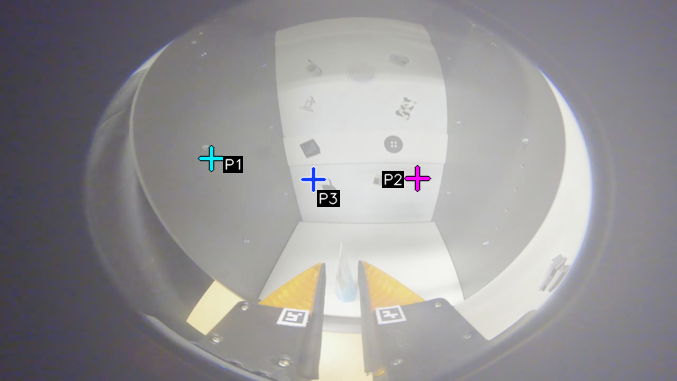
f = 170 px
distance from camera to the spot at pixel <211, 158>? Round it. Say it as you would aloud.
sixteen centimetres
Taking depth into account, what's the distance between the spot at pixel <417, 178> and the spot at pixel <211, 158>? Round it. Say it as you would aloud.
thirty-seven centimetres
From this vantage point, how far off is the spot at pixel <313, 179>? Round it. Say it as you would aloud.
thirty-eight centimetres
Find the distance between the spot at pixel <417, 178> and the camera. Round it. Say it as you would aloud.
thirty-five centimetres
